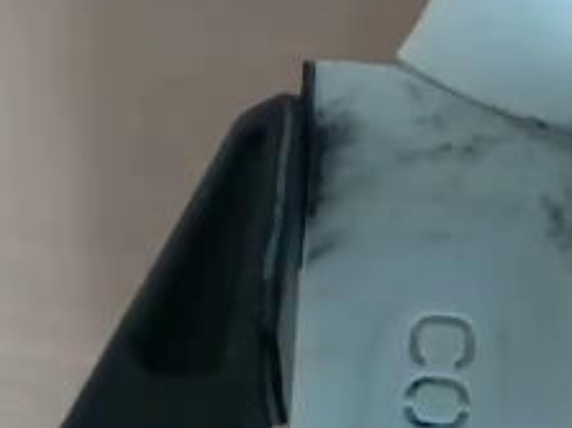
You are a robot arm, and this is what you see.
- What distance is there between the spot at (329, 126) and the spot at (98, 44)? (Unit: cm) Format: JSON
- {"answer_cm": 7.9}
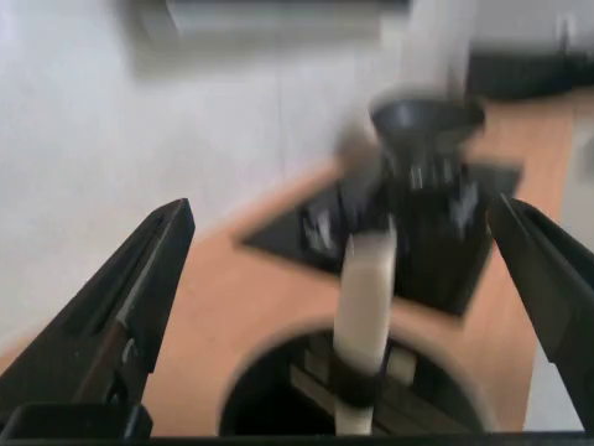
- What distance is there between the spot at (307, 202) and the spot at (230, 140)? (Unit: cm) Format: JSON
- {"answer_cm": 22.2}
